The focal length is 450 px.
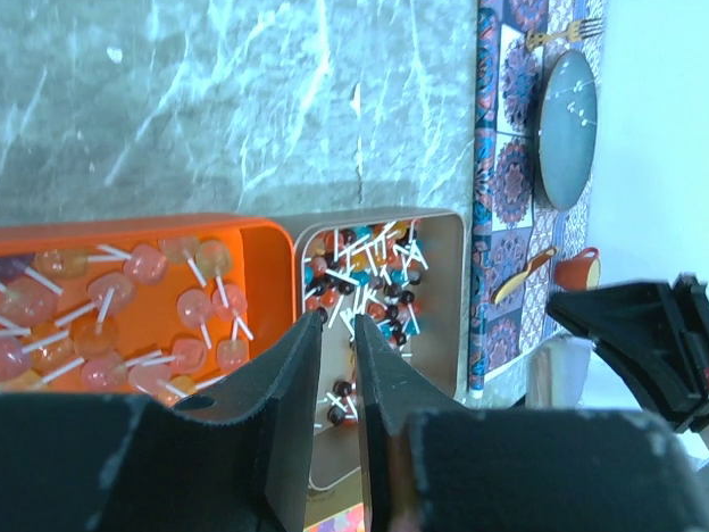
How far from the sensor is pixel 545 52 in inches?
22.66

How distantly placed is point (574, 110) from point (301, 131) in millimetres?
501

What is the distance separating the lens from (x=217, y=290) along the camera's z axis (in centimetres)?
28.4

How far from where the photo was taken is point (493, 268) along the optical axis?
0.557 metres

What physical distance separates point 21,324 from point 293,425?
0.647 ft

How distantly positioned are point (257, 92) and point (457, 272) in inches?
8.82

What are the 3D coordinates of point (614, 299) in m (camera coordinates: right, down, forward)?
(0.211, 0.027, 0.357)

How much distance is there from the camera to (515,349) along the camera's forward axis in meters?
0.640

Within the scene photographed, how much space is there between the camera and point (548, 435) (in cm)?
3.2

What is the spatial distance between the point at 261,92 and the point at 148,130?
0.264 ft

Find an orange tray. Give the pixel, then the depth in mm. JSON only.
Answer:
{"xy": [130, 301], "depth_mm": 249}

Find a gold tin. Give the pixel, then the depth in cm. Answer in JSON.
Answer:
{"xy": [380, 279], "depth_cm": 38.4}

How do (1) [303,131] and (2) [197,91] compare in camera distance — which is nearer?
(2) [197,91]

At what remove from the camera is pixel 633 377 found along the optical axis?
339 mm

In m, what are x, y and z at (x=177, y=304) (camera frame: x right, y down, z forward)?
(-0.107, 0.023, 0.268)

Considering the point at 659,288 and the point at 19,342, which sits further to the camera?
the point at 659,288

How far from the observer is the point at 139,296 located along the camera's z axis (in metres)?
0.251

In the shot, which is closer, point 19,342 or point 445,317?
point 19,342

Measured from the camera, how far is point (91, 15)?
218mm
